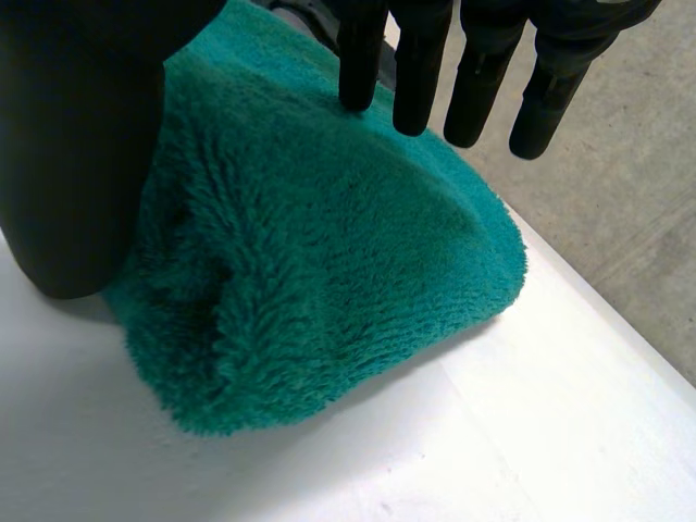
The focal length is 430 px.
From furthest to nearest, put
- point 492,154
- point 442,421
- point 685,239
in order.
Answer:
point 492,154 → point 685,239 → point 442,421

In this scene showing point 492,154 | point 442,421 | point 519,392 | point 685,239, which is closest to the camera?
point 442,421

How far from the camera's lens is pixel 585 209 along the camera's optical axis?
0.64 metres

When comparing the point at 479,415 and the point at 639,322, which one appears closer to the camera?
the point at 479,415

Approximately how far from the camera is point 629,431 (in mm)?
248

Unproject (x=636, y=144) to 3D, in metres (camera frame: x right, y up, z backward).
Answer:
(0.416, 0.161, -0.604)

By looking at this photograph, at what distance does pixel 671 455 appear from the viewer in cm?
26.2

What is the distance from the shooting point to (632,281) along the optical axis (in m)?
0.59

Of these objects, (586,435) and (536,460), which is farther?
(586,435)

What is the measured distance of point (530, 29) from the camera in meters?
0.73

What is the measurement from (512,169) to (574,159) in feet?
0.32

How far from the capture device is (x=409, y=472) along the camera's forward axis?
12.6 cm

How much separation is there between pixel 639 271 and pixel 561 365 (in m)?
0.43

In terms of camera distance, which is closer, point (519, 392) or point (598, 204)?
point (519, 392)

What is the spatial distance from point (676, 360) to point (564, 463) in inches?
19.73

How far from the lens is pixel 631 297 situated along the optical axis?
23.13 inches

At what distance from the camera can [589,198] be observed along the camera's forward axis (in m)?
0.64

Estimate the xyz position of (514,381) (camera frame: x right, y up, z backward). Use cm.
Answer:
(8.1, -5.9, -20.3)

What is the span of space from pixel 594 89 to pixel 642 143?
0.12 m

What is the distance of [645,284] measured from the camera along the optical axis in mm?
578

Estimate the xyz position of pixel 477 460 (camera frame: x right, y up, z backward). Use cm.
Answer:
(4.5, -6.9, -14.5)

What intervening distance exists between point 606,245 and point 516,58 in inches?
14.35

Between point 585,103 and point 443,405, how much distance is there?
2.197 feet
